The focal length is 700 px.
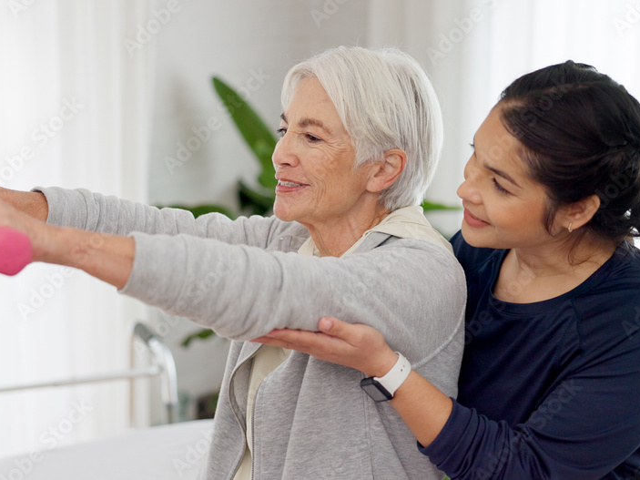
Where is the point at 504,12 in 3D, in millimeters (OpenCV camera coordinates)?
(663, -820, 2567)

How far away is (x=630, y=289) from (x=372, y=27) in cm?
220

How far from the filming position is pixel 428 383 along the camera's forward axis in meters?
1.08

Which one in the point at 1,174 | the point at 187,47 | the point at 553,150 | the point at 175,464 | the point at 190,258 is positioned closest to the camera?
the point at 190,258

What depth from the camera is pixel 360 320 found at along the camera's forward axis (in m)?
0.99

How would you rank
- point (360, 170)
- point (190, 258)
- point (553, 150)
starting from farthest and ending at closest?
point (360, 170), point (553, 150), point (190, 258)

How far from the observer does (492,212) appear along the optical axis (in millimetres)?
1110

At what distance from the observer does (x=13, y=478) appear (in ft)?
5.50

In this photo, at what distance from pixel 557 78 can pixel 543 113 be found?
0.25ft

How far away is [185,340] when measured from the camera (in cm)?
277

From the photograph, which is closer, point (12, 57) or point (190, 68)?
point (12, 57)

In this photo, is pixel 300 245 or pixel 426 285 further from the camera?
pixel 300 245

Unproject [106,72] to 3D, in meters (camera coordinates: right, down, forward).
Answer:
(-0.79, -0.62, 2.51)

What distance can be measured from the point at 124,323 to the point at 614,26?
78.7 inches

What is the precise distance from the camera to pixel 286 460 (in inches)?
44.8

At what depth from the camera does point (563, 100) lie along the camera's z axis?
3.49 feet

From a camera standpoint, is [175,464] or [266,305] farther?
[175,464]

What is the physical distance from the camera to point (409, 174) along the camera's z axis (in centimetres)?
128

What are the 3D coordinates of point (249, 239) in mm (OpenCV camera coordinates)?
(-145, -2, 1430)

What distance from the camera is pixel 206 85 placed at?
3017 mm

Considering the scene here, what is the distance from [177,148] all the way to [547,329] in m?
2.10

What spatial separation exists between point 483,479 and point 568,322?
0.92ft

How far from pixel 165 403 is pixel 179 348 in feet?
2.70
